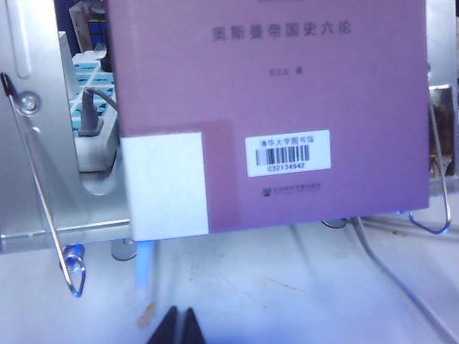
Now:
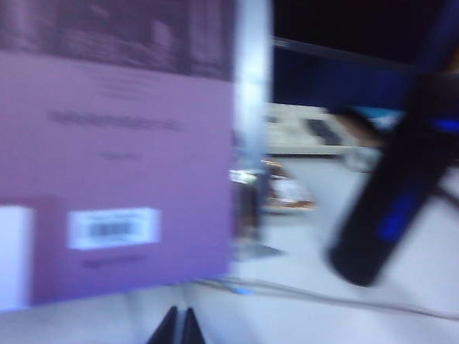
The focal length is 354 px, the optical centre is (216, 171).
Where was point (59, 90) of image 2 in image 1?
[217, 4]
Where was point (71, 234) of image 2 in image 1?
[243, 161]
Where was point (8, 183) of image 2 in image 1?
[180, 110]
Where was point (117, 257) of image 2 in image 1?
[291, 185]
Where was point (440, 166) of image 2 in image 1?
out of view
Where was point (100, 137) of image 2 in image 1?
[263, 53]
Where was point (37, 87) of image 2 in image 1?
[196, 4]
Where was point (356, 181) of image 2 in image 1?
out of view
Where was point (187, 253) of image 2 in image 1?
[369, 181]
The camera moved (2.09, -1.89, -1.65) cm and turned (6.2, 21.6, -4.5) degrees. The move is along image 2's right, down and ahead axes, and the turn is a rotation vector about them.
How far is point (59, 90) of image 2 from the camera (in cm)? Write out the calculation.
Same point in image 1: (217, 4)
Lens distortion: small
With the camera's turn undone = (217, 4) rotated by (-6.2, -21.6, 4.5) degrees = (93, 35)
Shift in y = 35 − 90 = -55 px
Pixels from centre = 35 − 171 = -136 px
Depth = (focal length × move down − pixels from centre × move ahead) ÷ shift = (354 × (-1.89) − (-136) × (-1.65)) ÷ (-55) = (-669.06 − 224.4) ÷ (-55) = -893.46 ÷ (-55) = 16.2 cm
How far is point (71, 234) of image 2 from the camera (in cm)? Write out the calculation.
Same point in image 1: (243, 161)
Lens distortion: small
With the camera's turn undone = (243, 161) rotated by (-6.2, -21.6, 4.5) degrees = (105, 197)
Shift in y = 197 − 234 = -37 px
Pixels from centre = 197 − 171 = 26 px
Depth = (focal length × move down − pixels from centre × move ahead) ÷ shift = (354 × (-1.89) − 26 × (-1.65)) ÷ (-37) = (-669.06 − (-42.9)) ÷ (-37) = -626.16 ÷ (-37) = 16.9 cm
